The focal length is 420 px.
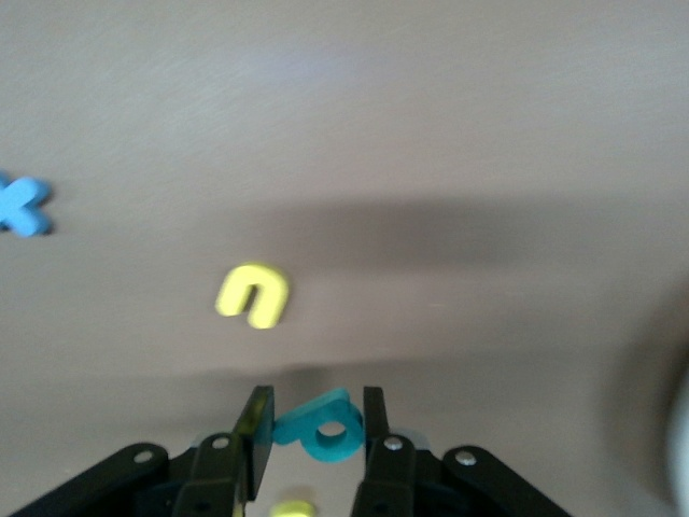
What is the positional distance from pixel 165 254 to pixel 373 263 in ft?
0.285

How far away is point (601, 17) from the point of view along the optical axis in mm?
158

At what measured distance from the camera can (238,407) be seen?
0.189 meters

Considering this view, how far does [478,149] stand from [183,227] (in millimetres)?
124

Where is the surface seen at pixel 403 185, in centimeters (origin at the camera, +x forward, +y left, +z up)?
(17.0, -2.3, 3.0)

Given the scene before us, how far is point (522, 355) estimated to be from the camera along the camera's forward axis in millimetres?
188

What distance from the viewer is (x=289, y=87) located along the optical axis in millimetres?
160

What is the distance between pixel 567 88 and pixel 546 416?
5.70 inches

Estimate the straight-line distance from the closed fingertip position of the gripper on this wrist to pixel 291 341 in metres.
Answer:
0.034

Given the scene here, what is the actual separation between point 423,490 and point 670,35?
0.188m

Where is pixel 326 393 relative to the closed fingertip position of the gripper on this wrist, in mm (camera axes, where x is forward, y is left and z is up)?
(9, -2, 4)

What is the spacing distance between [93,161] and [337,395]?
0.439ft

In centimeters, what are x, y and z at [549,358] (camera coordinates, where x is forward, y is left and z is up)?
(18.8, -9.2, -4.5)

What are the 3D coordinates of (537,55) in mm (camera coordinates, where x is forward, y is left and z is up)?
(161, -74, 80)

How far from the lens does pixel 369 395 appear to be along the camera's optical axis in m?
0.148

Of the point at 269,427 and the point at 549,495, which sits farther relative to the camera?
the point at 549,495

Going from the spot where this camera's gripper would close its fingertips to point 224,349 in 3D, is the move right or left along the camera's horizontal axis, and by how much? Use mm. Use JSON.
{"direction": "left", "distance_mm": 43}

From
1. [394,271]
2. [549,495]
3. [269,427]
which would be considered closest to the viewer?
[269,427]

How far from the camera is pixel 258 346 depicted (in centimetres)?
18.3

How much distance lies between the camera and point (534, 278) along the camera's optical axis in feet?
0.591

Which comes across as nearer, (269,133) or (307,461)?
(269,133)

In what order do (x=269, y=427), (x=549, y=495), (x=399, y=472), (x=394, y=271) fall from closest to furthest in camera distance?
(x=399, y=472) → (x=269, y=427) → (x=394, y=271) → (x=549, y=495)

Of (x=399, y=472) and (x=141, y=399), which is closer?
(x=399, y=472)

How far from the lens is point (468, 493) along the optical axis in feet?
0.325

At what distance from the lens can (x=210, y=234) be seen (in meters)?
0.172

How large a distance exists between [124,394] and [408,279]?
0.450 feet

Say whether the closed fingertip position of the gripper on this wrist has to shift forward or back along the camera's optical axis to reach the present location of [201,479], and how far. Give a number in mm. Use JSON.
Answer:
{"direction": "back", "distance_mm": 64}
